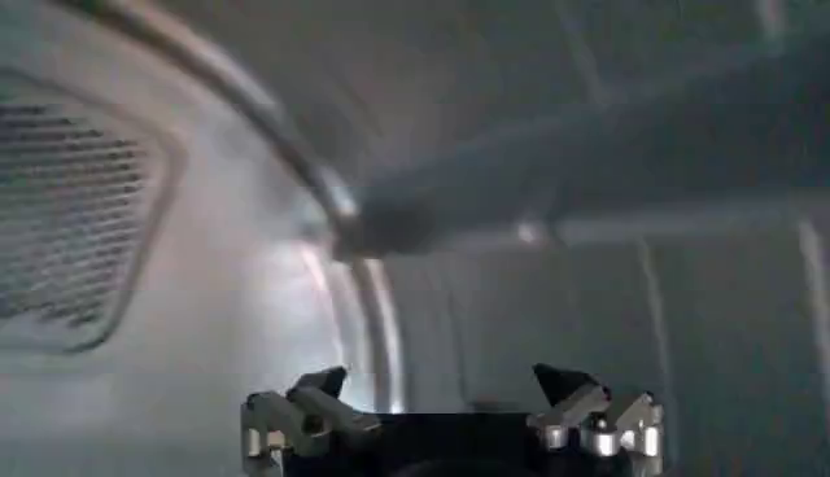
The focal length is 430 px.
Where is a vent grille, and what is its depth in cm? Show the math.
Location: (65, 221)
Edges: (91, 95), (91, 349)
Apparent size = 349 − 95 = 254 px
Physical size ≈ 15.8 cm
Distance from the camera = focal length × physical size ÷ apparent size = 430 × 15.8 ÷ 254 = 26.7 cm
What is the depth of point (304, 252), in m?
0.343
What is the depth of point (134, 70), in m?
0.266
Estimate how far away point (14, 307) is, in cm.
24.7
